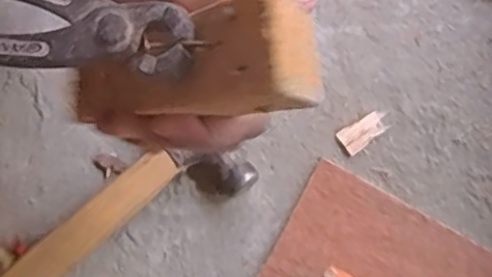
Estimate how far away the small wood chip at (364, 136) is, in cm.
45.1
